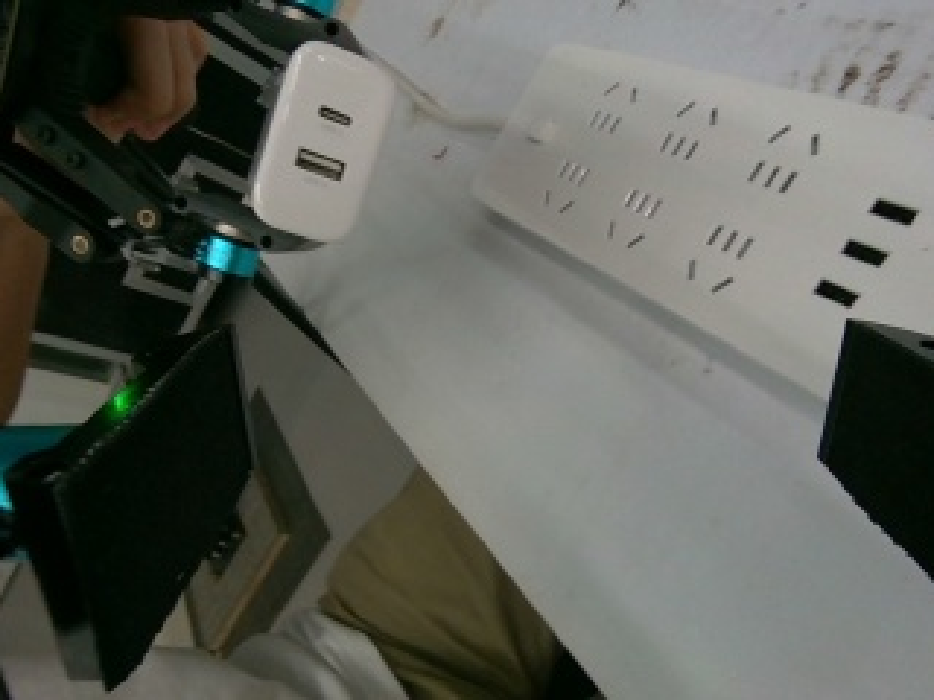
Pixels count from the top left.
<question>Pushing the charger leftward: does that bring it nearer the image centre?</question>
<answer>no</answer>
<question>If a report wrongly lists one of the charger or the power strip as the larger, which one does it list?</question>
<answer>the charger</answer>
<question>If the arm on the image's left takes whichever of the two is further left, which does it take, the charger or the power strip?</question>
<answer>the charger</answer>
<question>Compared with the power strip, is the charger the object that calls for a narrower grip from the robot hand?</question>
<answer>yes</answer>
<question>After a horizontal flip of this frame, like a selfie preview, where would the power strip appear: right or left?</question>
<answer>left</answer>
